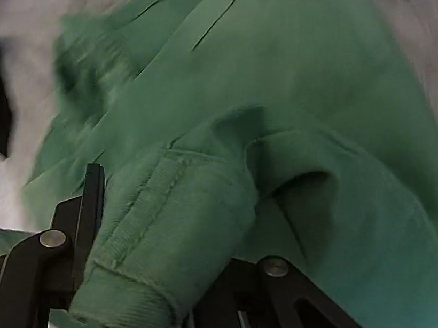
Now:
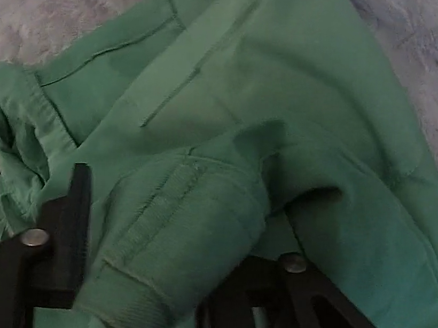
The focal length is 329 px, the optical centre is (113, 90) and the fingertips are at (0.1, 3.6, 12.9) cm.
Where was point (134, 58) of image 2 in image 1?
[188, 0]
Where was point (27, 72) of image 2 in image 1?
[97, 19]
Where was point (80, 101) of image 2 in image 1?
[143, 36]
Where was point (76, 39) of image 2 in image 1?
out of view
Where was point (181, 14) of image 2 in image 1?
out of view
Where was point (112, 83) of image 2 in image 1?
[170, 20]
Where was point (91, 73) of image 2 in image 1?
[153, 14]
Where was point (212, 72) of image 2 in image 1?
out of view
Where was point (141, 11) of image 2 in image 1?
out of view
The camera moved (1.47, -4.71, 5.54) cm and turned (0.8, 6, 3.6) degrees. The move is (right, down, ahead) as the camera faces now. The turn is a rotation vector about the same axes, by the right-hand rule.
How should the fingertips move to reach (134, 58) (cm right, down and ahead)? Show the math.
Match in image 1: (188, 0)
Lens distortion: too large to triangulate
Depth by eye ≈ 17.3 cm
Right of the camera = (x − centre x) × depth / focal length = (134 − 113) × 17.3 / 329 = 1.1 cm
Down from the camera = (y − centre y) × depth / focal length = (58 − 90) × 17.3 / 329 = -1.7 cm
Offset = (right, down, depth) − fingertips = (1.1, -1.7, 17.3) − (0.1, 3.6, 12.9) = (1.0, -5.3, 4.4) cm
Is that point where the fingertips would close? no
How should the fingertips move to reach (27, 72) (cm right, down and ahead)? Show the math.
Match in image 1: (97, 19)
Lens distortion: small
Corrected for the turn = (97, 19) rotated by (-0.8, -6, -3.6) degrees = (58, 25)
Disparity in y = 25 − 72 = -47 px
Pixels from centre = 25 − 90 = -65 px
Depth = (focal length × move down − pixels from centre × move ahead) / disparity = (329 × (-4.71) − (-65) × 5.54) / (-47) = (-1549.59 − (-360.1)) / (-47) = -1189.49 / (-47) = 25.3 cm
Right of the camera ≈ -6.8 cm
Down from the camera ≈ -1.4 cm
Offset = (right, down, depth) − fingertips = (-6.8, -1.4, 25.3) − (0.1, 3.6, 12.9) = (-6.9, -5.0, 12.4) cm
Is that point where the fingertips would close? no
